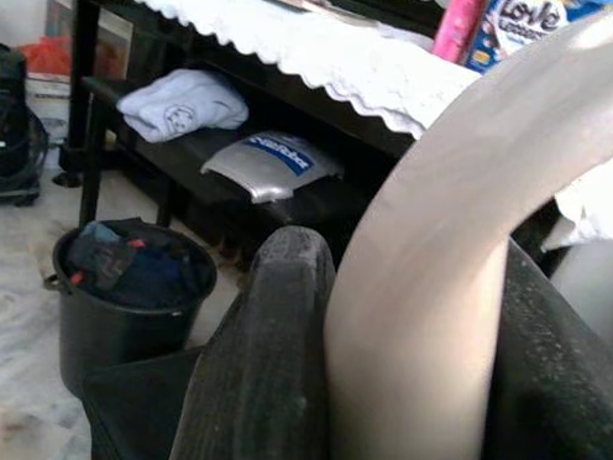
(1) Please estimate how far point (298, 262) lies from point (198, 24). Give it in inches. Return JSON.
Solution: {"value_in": 40.2}
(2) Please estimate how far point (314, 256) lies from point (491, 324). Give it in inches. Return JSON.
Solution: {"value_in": 1.1}
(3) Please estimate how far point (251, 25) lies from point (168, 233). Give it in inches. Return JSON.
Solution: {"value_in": 17.0}
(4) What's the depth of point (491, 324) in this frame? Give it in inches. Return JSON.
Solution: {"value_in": 2.3}
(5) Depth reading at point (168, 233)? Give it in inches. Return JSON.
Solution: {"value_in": 39.2}
